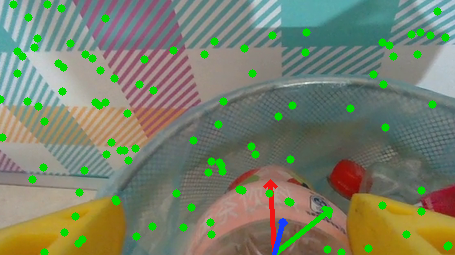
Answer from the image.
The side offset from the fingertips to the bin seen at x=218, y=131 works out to 0.011 m left.
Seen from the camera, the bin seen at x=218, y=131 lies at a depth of 0.230 m.
